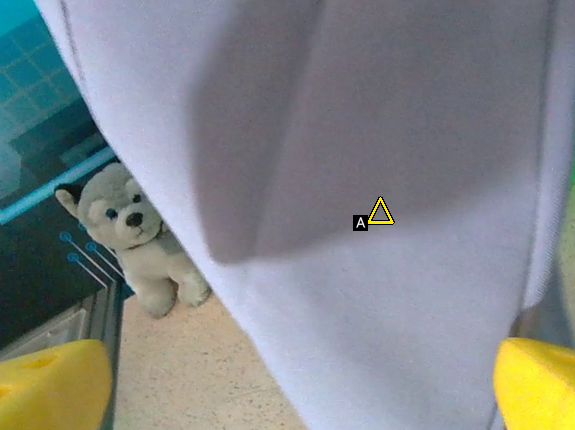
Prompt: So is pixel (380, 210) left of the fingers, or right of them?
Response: Right

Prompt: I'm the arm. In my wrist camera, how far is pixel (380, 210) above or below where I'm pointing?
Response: 26 mm up

